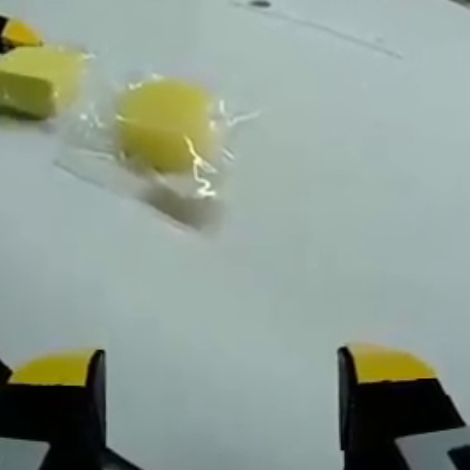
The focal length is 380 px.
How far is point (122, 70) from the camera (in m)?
0.409
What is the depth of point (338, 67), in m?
0.444
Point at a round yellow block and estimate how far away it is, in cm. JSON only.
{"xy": [167, 133], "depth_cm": 27.8}
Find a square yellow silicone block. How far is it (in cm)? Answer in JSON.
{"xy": [31, 83], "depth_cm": 31.8}
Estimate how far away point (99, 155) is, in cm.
31.0
